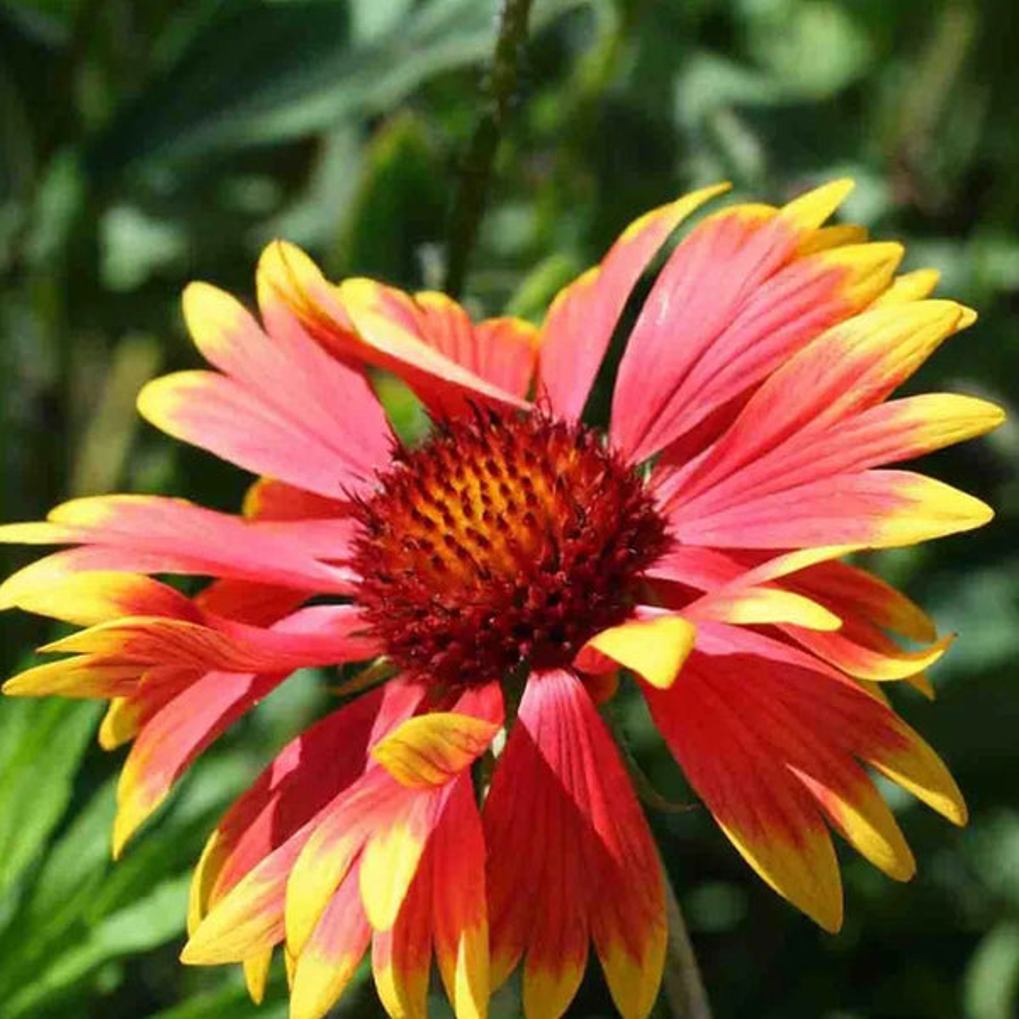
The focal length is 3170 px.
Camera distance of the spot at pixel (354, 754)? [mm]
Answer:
239 mm
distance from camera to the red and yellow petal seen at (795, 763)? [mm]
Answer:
221 mm
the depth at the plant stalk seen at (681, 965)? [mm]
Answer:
232 mm
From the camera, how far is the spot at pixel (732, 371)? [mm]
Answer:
246 mm
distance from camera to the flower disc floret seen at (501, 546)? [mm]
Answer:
245 mm
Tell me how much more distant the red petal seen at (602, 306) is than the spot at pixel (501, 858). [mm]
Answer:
34 mm
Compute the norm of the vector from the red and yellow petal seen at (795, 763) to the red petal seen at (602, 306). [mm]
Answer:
50 mm
